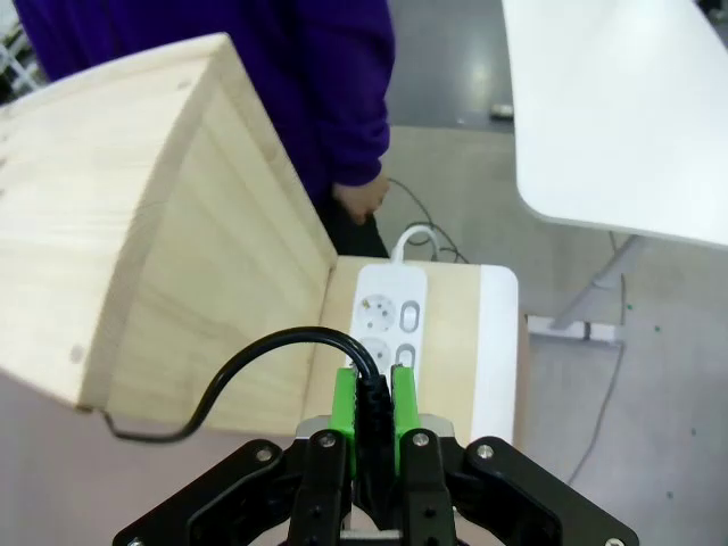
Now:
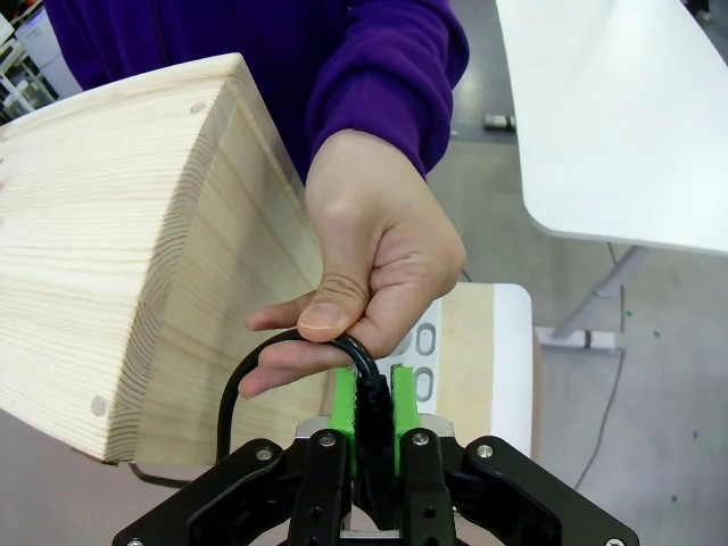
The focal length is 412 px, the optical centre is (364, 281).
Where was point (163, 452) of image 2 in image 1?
[137, 404]
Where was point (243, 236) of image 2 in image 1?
[226, 205]
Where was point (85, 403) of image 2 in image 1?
[63, 351]
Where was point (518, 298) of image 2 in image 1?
[505, 281]
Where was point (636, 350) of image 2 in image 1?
[636, 344]
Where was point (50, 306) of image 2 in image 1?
[41, 266]
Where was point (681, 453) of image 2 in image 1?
[678, 450]
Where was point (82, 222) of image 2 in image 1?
[74, 189]
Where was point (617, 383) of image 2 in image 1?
[615, 377]
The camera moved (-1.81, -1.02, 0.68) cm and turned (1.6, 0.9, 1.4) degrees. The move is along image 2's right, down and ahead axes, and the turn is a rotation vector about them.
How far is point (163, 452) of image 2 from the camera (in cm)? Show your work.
In image 1: (137, 404)
Lens distortion: too large to triangulate
Depth ≈ 15.3 cm
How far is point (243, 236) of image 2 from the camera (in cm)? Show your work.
In image 1: (226, 205)
Lens distortion: too large to triangulate
Depth ≈ 21.8 cm
